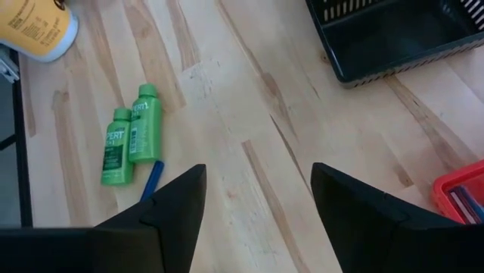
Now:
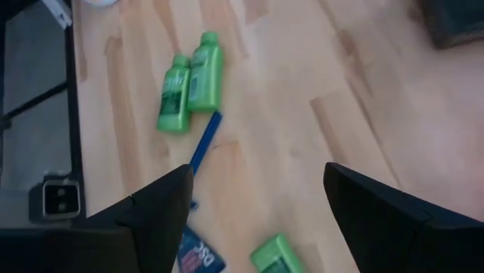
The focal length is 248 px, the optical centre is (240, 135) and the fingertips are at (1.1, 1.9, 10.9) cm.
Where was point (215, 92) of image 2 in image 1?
[154, 143]
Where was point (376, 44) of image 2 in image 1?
[295, 86]
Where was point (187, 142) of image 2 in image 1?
[132, 192]
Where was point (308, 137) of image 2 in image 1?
[243, 179]
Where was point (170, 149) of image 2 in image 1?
[117, 199]
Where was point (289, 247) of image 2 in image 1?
out of view
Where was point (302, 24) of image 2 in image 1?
[231, 69]
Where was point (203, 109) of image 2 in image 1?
[145, 160]
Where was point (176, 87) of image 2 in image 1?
[117, 141]
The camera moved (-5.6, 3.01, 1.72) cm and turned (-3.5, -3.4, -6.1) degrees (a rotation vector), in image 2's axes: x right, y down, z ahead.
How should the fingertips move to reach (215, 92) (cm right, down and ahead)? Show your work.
In image 1: (154, 143)
Lens distortion: small
Corrected for the turn = (154, 143) rotated by (3.5, 3.4, 6.1) degrees = (171, 120)
Disparity in x = 171 - 215 = -44 px
Pixels from centre = 171 - 240 = -69 px
Depth = (focal length · move right - pixels from centre · move ahead) / disparity = (248 · (-5.6) - (-69) · 1.72) / (-44) = (-1388.8 - (-118.68)) / (-44) = -1270.12 / (-44) = 28.9 cm
Right of the camera = (x - centre x) · depth / focal length = (215 - 240) · 28.9 / 248 = -2.9 cm
Down from the camera = (y - centre y) · depth / focal length = (92 - 135) · 28.9 / 248 = -5.0 cm
Offset = (right, down, depth) - fingertips = (-2.9, -5.0, 28.9) - (1.1, 1.9, 10.9) = (-4.0, -6.9, 18.0) cm
Would closing now pinch that exact spot? no
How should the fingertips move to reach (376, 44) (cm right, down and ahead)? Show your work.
In image 1: (295, 86)
Lens distortion: small
Corrected for the turn = (295, 86) rotated by (3.5, 3.4, 6.1) degrees = (317, 76)
Disparity in x = 317 - 376 = -59 px
Pixels from centre = 317 - 240 = 77 px
Depth = (focal length · move right - pixels from centre · move ahead) / disparity = (248 · (-5.6) - 77 · 1.72) / (-59) = (-1388.8 - 132.44) / (-59) = -1521.24 / (-59) = 25.8 cm
Right of the camera = (x - centre x) · depth / focal length = (376 - 240) · 25.8 / 248 = 14.1 cm
Down from the camera = (y - centre y) · depth / focal length = (44 - 135) · 25.8 / 248 = -9.5 cm
Offset = (right, down, depth) - fingertips = (14.1, -9.5, 25.8) - (1.1, 1.9, 10.9) = (13.0, -11.4, 14.9) cm
Would closing now pinch that exact spot? no
